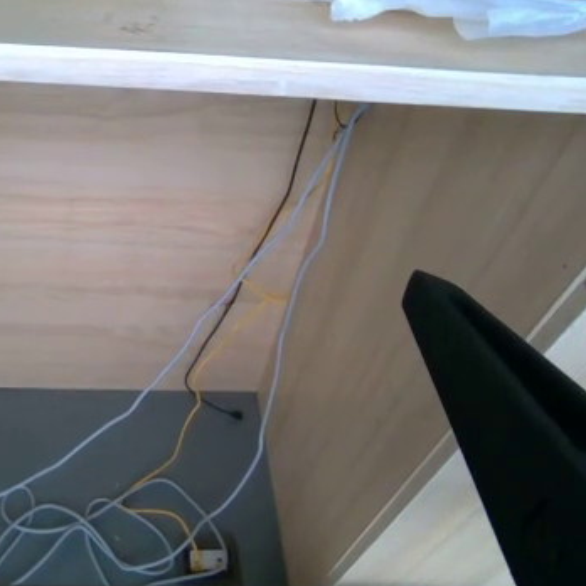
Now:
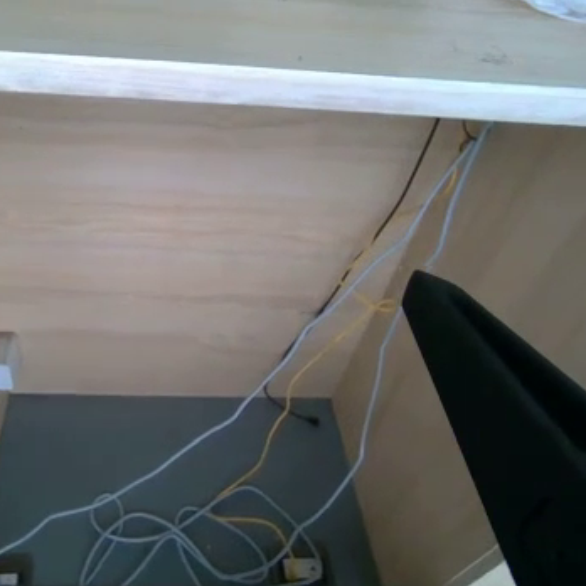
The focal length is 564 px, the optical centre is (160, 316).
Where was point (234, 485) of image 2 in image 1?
[148, 478]
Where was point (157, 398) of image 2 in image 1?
[82, 390]
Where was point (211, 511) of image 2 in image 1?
[122, 502]
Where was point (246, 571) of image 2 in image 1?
[150, 562]
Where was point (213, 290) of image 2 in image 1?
[118, 281]
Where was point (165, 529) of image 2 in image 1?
[74, 520]
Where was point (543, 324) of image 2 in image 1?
[396, 309]
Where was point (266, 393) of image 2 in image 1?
[187, 386]
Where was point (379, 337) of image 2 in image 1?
[288, 329]
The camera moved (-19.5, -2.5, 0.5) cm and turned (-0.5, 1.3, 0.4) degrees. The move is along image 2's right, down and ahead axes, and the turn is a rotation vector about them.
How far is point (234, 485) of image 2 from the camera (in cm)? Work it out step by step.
Same point in image 1: (148, 478)
Lens distortion: small
Corrected for the turn = (148, 478) rotated by (0.5, -1.3, -0.4) degrees = (136, 473)
Disparity in x = 136 - 234 = -98 px
Pixels from centre = 136 - 160 = -24 px
Depth = (focal length · move right - pixels from centre · move ahead) / disparity = (564 · (-19.5) - (-24) · 0.5) / (-98) = (-10998 - (-12)) / (-98) = -10986 / (-98) = 112.1 cm
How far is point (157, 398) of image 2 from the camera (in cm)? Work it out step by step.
Same point in image 1: (82, 390)
Lens distortion: small
Corrected for the turn = (82, 390) rotated by (0.5, -1.3, -0.4) degrees = (70, 386)
Disparity in x = 70 - 157 = -87 px
Pixels from centre = 70 - 160 = -90 px
Depth = (focal length · move right - pixels from centre · move ahead) / disparity = (564 · (-19.5) - (-90) · 0.5) / (-87) = (-10998 - (-45)) / (-87) = -10953 / (-87) = 125.9 cm
